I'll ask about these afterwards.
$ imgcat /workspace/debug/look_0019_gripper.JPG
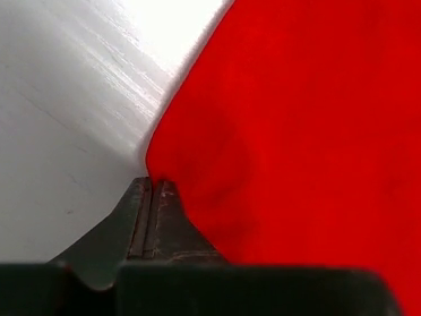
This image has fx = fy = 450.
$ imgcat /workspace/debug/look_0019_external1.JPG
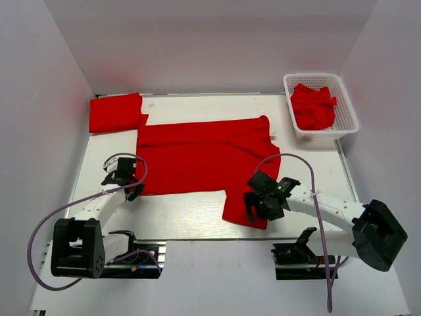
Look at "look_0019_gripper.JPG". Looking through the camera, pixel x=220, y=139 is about 0.151 metres away.
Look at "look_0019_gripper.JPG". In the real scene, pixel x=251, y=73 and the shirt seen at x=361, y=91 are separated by 0.041 metres, point to point.
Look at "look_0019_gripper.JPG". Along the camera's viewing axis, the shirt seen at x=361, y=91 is 0.158 metres out.
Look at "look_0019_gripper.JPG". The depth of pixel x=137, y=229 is 0.099 metres.
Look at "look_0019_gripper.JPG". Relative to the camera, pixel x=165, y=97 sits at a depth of 0.142 metres.
